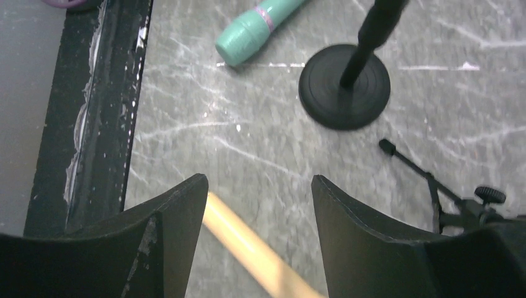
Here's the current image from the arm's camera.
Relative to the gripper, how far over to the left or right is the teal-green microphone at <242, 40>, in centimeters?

Left 2.5 cm.

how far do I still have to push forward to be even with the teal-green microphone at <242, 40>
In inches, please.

8.4 in.

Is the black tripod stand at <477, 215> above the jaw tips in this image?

No.

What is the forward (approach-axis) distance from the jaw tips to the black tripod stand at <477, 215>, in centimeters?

1.8 cm.

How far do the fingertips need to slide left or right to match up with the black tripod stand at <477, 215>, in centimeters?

Right 17.9 cm.

